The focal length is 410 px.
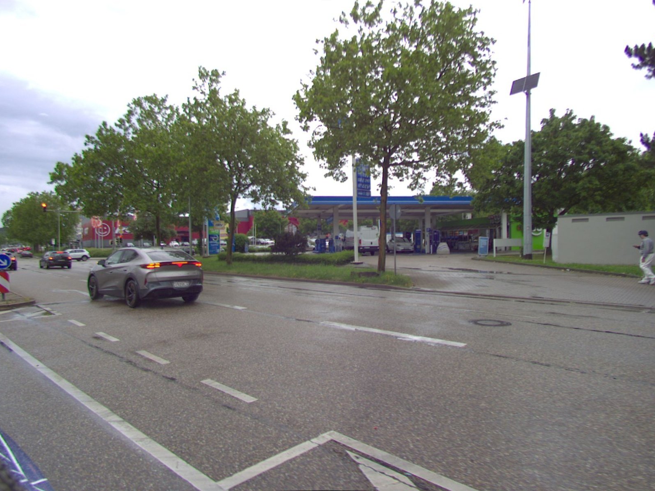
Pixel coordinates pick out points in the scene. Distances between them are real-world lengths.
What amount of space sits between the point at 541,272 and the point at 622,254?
590 cm

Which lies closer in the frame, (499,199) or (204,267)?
(204,267)

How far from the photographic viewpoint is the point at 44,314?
10.2 metres

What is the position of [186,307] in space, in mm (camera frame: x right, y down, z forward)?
(-3821, 1628, 11136)

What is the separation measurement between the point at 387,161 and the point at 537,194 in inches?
755

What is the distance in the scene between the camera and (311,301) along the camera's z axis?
12182 mm

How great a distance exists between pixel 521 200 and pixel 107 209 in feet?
103

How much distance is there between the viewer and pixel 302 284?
19.0m

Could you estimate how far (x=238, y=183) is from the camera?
84.5 ft

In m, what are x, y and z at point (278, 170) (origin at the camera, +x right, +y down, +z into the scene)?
(-3.17, -4.76, 26.79)

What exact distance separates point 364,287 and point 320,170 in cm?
817

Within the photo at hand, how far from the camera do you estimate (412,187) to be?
20329mm

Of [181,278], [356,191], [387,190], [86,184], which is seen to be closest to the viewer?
[181,278]

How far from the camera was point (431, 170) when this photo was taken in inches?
698

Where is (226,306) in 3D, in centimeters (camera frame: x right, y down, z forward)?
(-272, 160, 1105)

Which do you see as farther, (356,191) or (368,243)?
(368,243)

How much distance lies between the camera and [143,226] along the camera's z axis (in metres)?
67.9

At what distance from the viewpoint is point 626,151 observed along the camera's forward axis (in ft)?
89.9

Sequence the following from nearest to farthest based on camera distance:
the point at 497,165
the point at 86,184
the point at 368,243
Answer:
the point at 497,165 < the point at 86,184 < the point at 368,243

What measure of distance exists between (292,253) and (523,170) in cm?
1657

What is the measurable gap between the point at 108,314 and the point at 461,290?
1096cm

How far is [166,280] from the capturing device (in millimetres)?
9883

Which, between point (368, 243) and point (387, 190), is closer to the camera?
point (387, 190)
